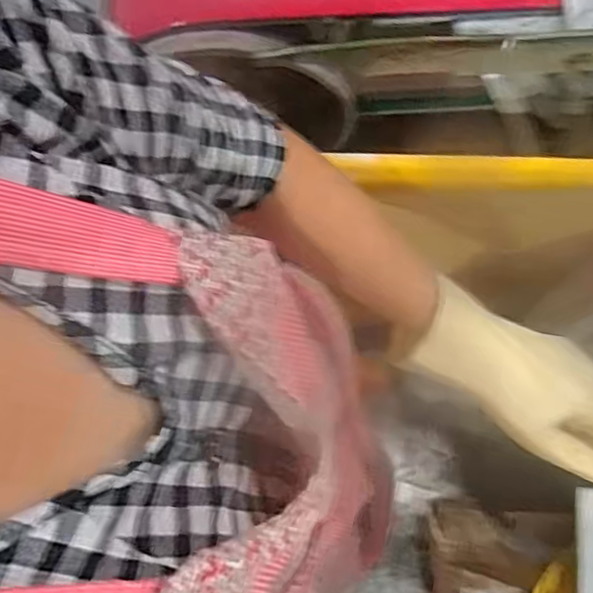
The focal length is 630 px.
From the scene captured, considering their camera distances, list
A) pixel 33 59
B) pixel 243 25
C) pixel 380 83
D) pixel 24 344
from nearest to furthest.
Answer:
pixel 24 344
pixel 33 59
pixel 243 25
pixel 380 83

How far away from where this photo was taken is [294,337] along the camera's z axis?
310 mm

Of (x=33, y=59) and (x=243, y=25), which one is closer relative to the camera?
(x=33, y=59)

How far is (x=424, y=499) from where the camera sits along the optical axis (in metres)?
1.20

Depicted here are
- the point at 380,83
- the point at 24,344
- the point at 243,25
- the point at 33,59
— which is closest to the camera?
the point at 24,344

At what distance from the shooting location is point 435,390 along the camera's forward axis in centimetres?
122.3

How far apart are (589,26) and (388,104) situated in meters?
0.37

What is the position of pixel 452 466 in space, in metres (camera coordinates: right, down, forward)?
(0.303, 0.322, 1.198)

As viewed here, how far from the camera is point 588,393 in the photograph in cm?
37.5

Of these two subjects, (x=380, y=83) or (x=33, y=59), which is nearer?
(x=33, y=59)

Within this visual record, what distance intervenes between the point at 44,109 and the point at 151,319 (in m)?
0.08

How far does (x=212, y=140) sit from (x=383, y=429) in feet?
3.28

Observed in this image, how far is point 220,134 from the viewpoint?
1.093 ft

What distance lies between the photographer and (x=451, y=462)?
1.20m

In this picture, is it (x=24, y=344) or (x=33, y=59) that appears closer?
(x=24, y=344)

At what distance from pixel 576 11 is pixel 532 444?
42.9cm

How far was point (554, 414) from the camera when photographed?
1.229 ft

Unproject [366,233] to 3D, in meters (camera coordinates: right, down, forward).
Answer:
(0.045, -0.039, 0.387)

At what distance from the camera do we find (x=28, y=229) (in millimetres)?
205

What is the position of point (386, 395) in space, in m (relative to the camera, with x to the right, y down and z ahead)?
(0.185, 0.193, 1.249)

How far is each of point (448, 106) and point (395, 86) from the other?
82 mm

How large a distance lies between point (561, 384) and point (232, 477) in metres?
0.21

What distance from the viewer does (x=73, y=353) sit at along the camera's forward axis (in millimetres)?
230
